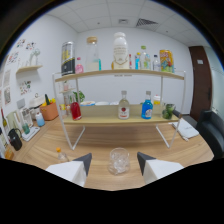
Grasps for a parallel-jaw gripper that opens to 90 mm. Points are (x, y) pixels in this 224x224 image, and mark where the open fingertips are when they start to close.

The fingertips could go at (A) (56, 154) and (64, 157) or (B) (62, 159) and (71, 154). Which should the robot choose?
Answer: A

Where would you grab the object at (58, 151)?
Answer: [[57, 156], [65, 152]]

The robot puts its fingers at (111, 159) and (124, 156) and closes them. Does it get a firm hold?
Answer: No

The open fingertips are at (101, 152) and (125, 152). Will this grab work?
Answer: No

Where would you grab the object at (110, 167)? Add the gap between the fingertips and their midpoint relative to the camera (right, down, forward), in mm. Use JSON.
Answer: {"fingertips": [[106, 160], [132, 160]], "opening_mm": 89, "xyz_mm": [26, 165, 265]}

